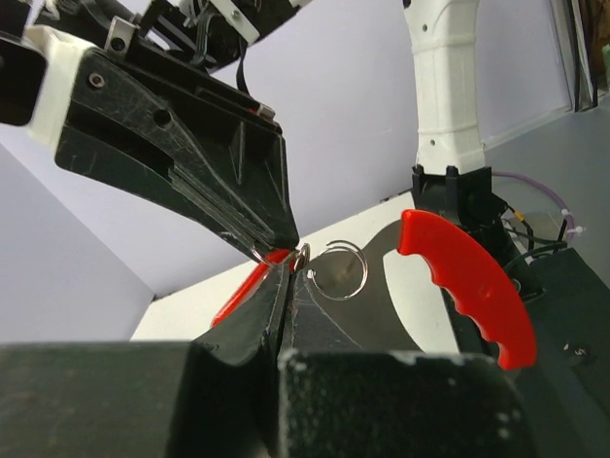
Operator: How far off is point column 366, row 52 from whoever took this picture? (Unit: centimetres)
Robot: 66.8 cm.
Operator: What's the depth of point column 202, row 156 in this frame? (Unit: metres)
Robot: 0.166 m.
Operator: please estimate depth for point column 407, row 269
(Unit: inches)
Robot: 22.7 in.
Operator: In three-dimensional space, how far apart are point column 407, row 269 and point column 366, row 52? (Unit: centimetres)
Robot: 38.3 cm.
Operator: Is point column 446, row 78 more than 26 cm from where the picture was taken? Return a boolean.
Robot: True
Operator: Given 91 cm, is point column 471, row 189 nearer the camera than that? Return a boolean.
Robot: True
